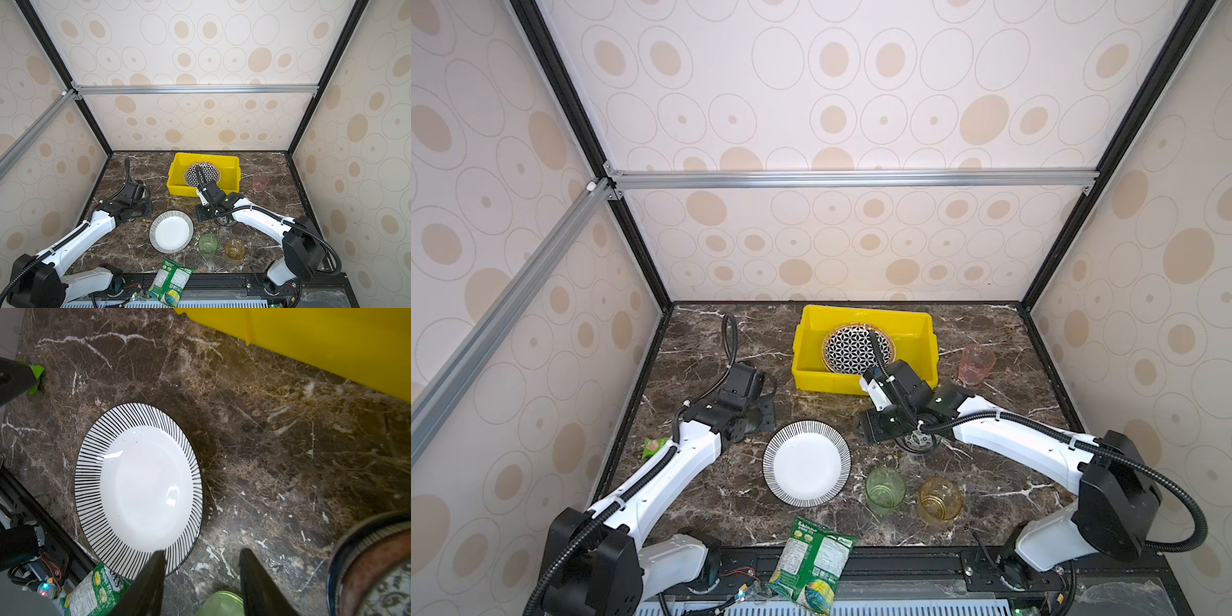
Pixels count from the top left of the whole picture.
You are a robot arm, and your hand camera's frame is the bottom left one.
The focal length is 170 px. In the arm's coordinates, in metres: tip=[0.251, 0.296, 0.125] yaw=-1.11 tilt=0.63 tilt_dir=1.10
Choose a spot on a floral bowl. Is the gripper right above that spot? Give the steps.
Floral bowl: at (396, 569)
Going straight down, the gripper lands at: (240, 510)
Error right in the picture ≈ 0.089 m
Error up in the picture ≈ 0.003 m
Picture right, in the arm's axes = (cos(yaw), sin(yaw)) = (cos(-1.11), sin(-1.11)) = (0.445, -0.896)
Picture up, in the arm's axes = (-sin(yaw), cos(yaw)) = (0.896, 0.445)
Move = error right × picture right + error up × picture up = 0.089 × (0.445, -0.896) + 0.003 × (0.896, 0.445) = (0.042, -0.078) m
Target = tip + move = (0.251, 0.296) + (0.042, -0.078) = (0.293, 0.218) m
Length of the move = √(0.042² + (-0.078)²) = 0.089 m
Lined up (within 0.02 m)? 0.089 ≥ 0.02, so no
